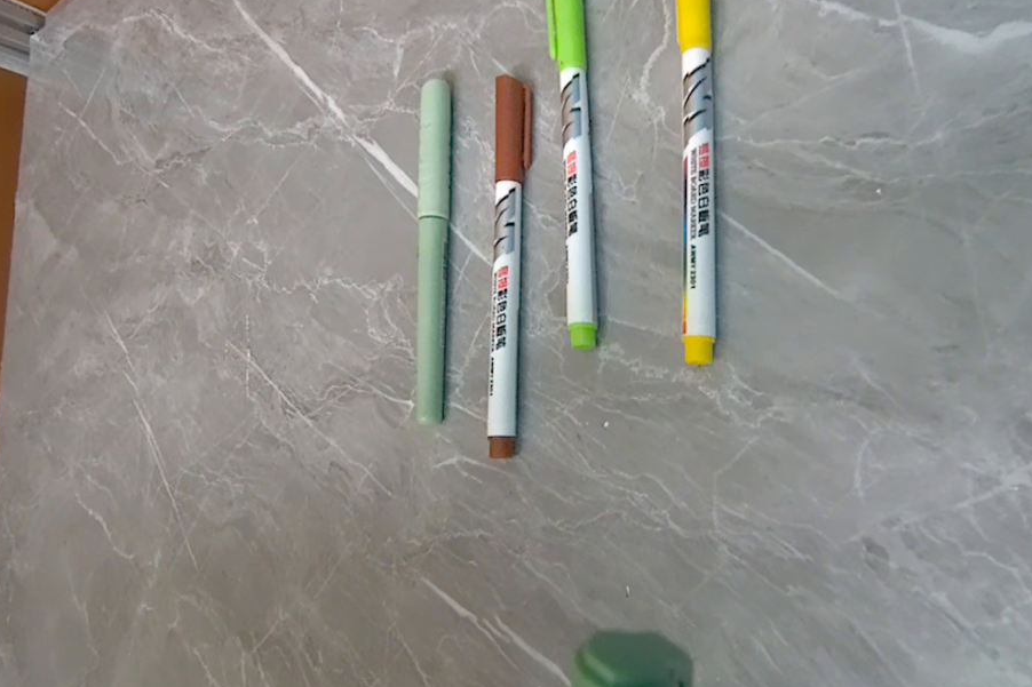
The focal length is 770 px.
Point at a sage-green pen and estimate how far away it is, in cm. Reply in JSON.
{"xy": [435, 151], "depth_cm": 32.9}
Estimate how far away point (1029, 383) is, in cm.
20.1
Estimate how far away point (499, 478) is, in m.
0.295
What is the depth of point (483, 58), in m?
0.334
